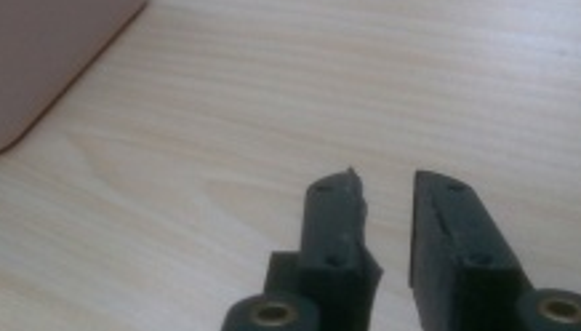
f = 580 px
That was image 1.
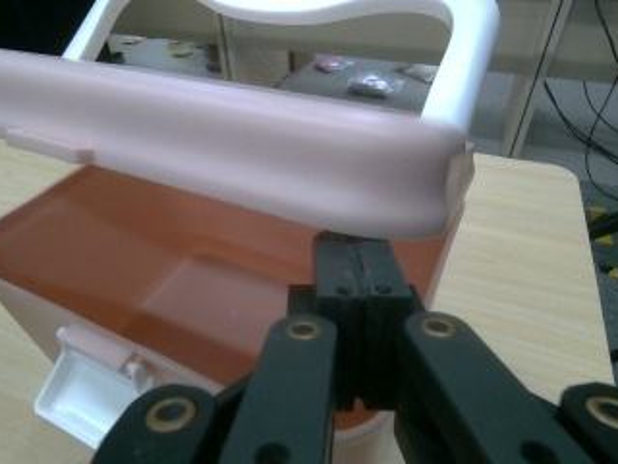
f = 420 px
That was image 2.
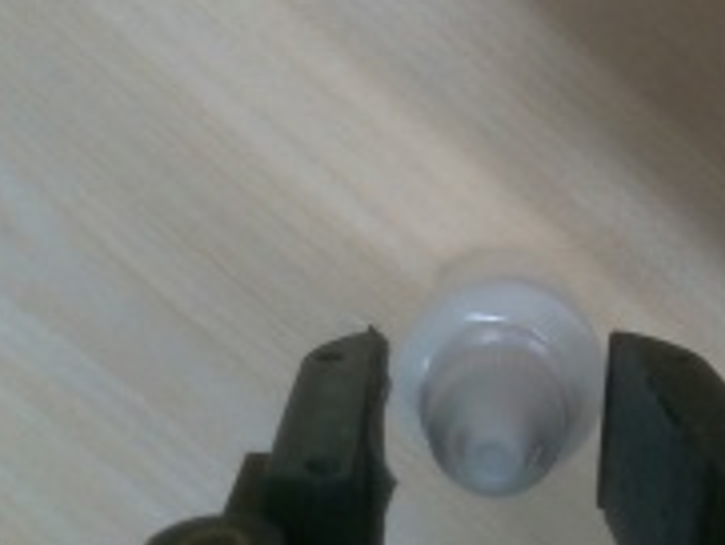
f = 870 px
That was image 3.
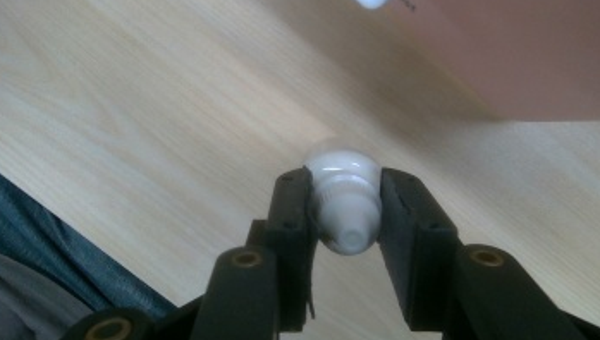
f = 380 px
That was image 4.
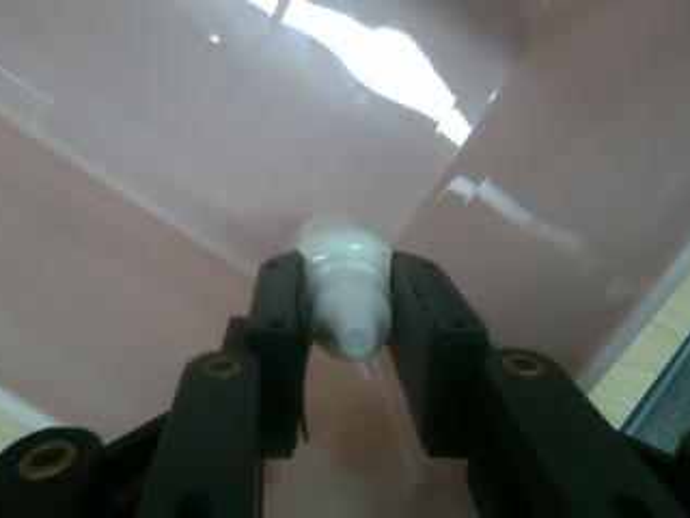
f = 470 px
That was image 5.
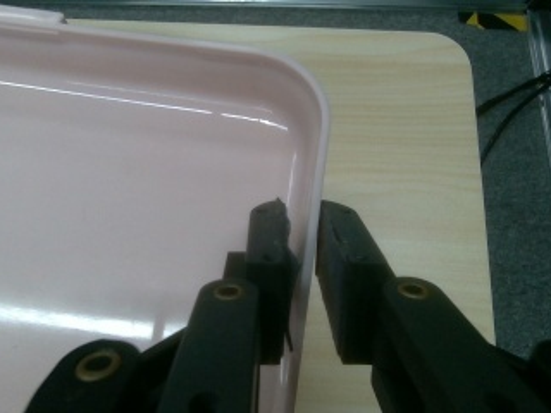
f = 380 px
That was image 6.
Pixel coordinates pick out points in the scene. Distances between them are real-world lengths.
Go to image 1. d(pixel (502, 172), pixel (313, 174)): 0.07 m.
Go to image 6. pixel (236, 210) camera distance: 0.16 m.
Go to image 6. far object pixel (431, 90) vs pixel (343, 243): Pixel (431, 90).
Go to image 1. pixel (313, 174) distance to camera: 0.23 m.
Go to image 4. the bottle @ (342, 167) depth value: 0.11 m.
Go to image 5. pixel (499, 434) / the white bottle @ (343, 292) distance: 0.04 m.
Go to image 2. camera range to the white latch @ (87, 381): 0.16 m.
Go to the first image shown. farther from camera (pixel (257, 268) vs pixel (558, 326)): Pixel (257, 268).
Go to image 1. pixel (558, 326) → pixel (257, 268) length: 0.15 m.
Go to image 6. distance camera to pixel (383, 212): 0.21 m.
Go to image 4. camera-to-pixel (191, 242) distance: 0.21 m.
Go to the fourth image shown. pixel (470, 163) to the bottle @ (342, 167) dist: 0.11 m.
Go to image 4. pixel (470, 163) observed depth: 0.19 m.
